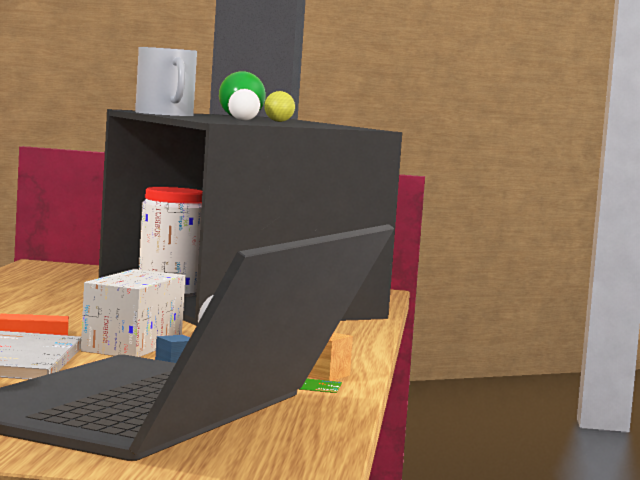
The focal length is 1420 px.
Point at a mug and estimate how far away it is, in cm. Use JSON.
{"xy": [166, 81], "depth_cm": 195.6}
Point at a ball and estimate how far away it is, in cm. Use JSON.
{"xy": [279, 106], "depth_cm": 197.1}
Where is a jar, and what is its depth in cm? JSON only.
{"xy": [172, 233], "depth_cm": 193.3}
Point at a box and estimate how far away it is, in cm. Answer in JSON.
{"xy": [131, 312], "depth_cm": 156.3}
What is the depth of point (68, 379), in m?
1.39
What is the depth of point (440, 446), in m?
4.01
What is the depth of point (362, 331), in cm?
183.5
